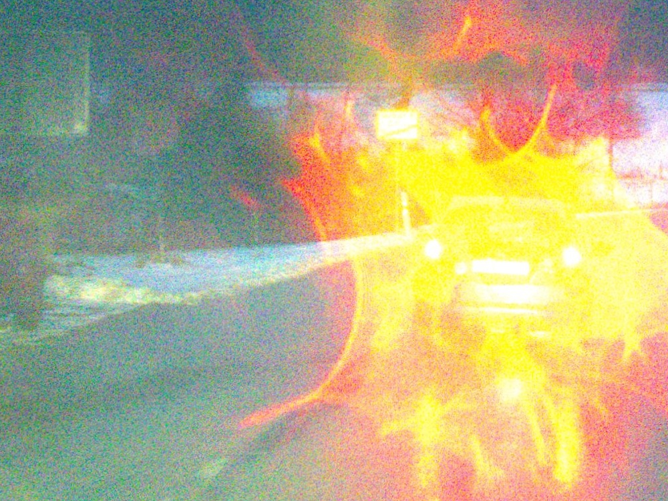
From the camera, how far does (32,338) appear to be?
21.3 meters

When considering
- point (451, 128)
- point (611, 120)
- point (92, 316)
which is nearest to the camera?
point (92, 316)

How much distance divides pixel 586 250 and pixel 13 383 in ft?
17.2

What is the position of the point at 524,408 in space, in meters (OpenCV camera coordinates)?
(1.71, 1.41, 20.50)

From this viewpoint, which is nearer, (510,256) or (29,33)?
(510,256)

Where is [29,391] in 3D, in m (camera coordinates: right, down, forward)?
(-2.56, 1.18, 19.36)

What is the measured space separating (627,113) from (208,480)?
63.1m

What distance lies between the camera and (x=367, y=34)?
48.9 metres

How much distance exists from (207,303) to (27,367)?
27.8 ft

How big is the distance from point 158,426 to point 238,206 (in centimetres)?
4762

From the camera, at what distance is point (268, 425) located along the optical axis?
14.8 m

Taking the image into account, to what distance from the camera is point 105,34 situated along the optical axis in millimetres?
27881

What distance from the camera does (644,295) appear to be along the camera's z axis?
20.6m

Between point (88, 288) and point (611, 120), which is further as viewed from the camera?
point (611, 120)

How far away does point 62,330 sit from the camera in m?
22.1

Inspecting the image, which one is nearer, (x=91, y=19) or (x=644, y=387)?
(x=644, y=387)

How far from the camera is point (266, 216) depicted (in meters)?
61.8

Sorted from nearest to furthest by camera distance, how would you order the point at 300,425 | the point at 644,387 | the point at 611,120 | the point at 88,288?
the point at 300,425 → the point at 644,387 → the point at 88,288 → the point at 611,120

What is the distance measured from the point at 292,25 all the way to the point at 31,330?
27.6 metres

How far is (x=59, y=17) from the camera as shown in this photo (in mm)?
27890

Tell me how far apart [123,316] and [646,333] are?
671 cm

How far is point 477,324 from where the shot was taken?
812 inches

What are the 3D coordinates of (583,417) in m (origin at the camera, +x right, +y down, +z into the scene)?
(2.23, 1.48, 20.43)
